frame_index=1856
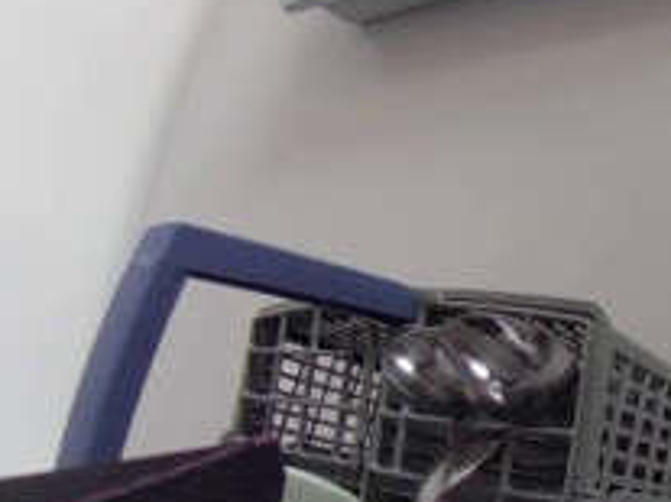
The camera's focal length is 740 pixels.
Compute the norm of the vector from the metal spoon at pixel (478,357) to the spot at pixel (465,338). approximately 0.6 centimeters
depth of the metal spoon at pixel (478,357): approximately 18.3 centimeters
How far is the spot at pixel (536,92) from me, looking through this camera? approximately 38.1 centimeters
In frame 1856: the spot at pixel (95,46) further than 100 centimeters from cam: no
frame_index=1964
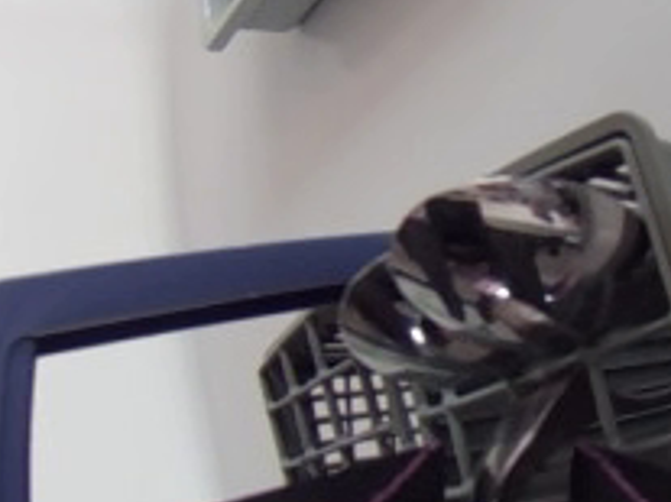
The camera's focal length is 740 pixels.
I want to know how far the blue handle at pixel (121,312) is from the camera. approximately 12.7 centimeters
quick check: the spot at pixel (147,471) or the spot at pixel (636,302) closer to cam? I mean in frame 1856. the spot at pixel (147,471)
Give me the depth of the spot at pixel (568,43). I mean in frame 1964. approximately 27.2 centimeters
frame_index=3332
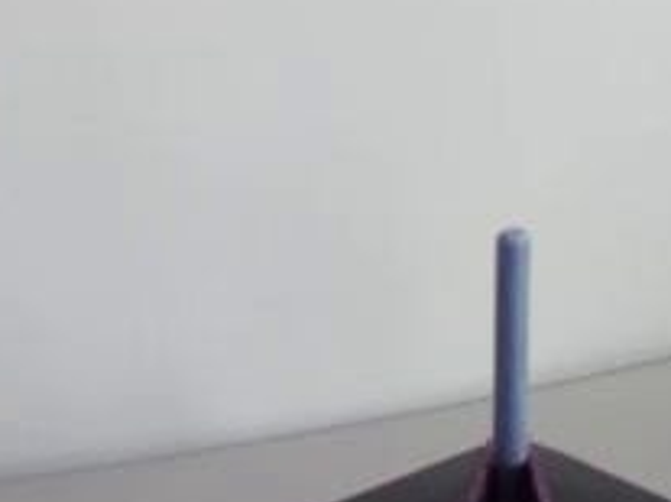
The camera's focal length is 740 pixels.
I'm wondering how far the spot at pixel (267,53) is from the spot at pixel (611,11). approximately 30.0 centimeters
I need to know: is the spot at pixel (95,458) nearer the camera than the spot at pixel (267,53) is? no
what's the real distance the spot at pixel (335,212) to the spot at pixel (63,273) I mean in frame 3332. approximately 24.6 centimeters
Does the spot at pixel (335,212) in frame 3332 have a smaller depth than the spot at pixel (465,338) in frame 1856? no
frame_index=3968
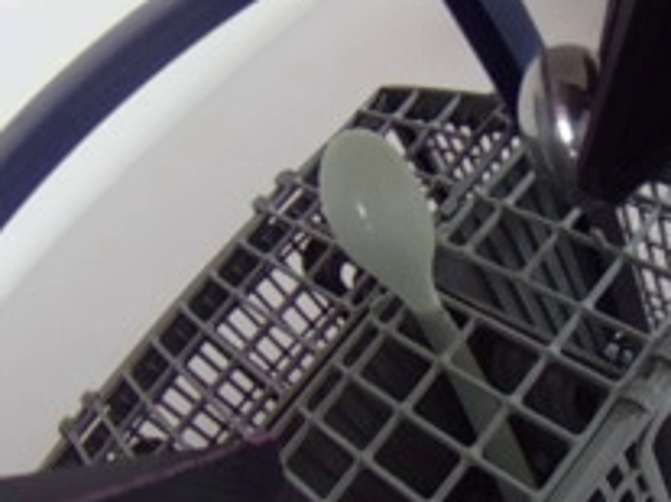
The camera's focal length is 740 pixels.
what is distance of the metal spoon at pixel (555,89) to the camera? approximately 15.0 centimeters
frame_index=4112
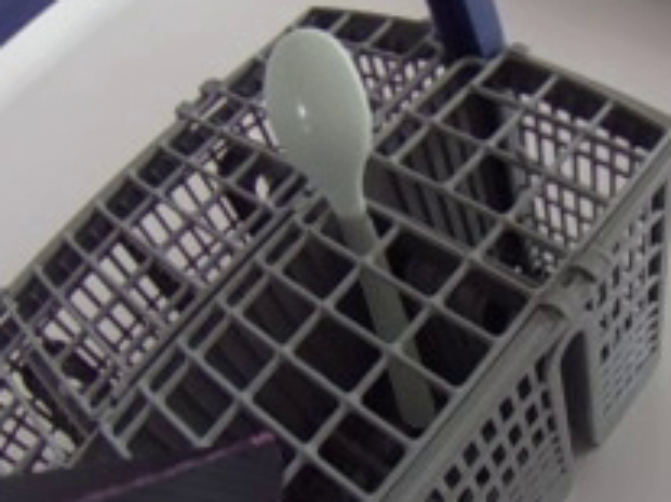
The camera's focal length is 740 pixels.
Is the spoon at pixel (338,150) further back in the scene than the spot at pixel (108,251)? no
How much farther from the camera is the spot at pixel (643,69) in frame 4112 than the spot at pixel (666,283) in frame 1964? 26.1 centimeters
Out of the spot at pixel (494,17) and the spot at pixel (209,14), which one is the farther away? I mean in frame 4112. the spot at pixel (209,14)
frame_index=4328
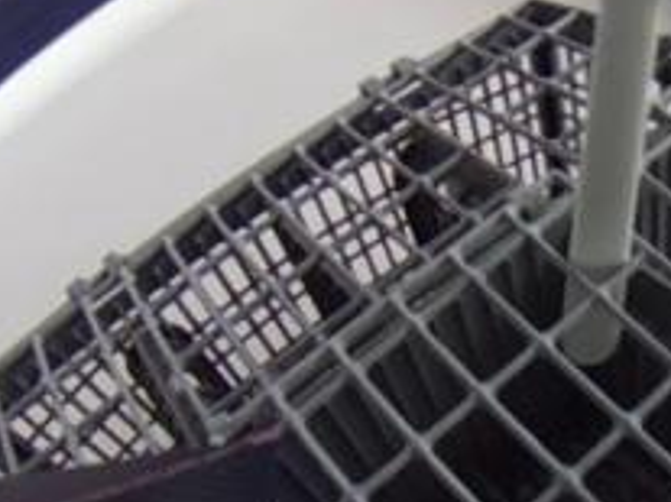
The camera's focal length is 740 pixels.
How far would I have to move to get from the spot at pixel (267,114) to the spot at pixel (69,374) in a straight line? approximately 29.0 centimeters
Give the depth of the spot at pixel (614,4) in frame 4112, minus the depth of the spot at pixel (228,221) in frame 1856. -15.7 centimeters
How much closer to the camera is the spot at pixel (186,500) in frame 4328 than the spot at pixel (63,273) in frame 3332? 53.7 centimeters
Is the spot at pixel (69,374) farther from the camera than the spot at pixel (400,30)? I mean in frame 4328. no
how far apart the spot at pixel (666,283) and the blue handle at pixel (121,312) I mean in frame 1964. approximately 9.1 centimeters
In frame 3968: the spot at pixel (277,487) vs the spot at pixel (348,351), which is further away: the spot at pixel (348,351)
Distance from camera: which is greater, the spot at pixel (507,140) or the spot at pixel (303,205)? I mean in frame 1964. the spot at pixel (303,205)
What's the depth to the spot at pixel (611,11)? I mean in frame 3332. approximately 59.3 centimeters
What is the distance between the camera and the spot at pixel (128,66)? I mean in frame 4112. approximately 53.8 centimeters
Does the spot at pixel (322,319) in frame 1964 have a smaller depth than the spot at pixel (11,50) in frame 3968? yes
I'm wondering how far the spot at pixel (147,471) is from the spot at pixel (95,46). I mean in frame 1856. approximately 67.3 centimeters
